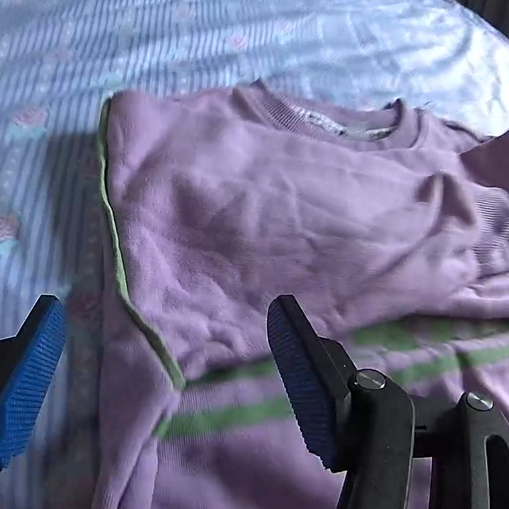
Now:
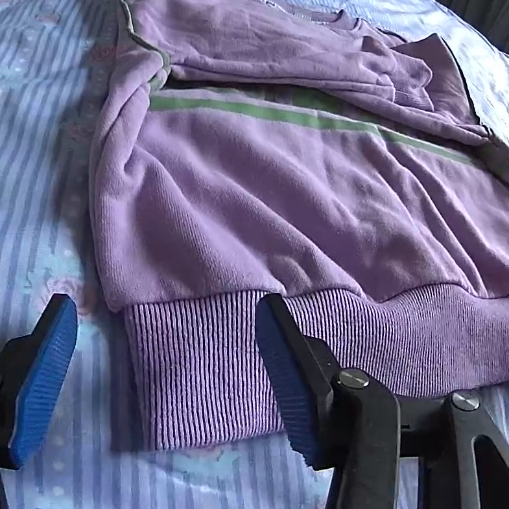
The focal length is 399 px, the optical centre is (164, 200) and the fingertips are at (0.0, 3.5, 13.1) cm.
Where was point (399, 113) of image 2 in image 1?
[479, 308]
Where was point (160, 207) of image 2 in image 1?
out of view
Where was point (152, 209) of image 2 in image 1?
out of view
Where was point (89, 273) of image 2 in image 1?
out of view
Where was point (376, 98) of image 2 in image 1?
[455, 297]
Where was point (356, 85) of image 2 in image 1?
[438, 298]
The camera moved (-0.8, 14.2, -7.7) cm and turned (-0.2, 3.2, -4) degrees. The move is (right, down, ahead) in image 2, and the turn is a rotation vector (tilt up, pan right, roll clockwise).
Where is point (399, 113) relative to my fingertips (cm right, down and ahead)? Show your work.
Match in image 1: (479, 308)
Lens distortion: too large to triangulate
Depth by eye ≈ 26.0 cm
Right of the camera ≈ 17.9 cm
Down from the camera ≈ -6.6 cm
From the fingertips = (right, down, depth) - fingertips = (17.9, -6.6, 26.0) - (0.0, 3.5, 13.1) = (17.9, -10.1, 12.9) cm
Would closing now pinch that exact spot? no
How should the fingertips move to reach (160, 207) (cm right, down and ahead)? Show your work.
Match in image 1: out of view, so can't triangulate
Depth by eye ≈ 15.6 cm
Right of the camera = (x - centre x) * depth / focal length = (160 - 164) * 15.6 / 399 = -0.2 cm
Down from the camera = (y - centre y) * depth / focal length = (207 - 200) * 15.6 / 399 = 0.3 cm
From the fingertips = (right, down, depth) - fingertips = (-0.2, 0.3, 15.6) - (0.0, 3.5, 13.1) = (-0.2, -3.2, 2.5) cm
Would closing now pinch that exact spot? no
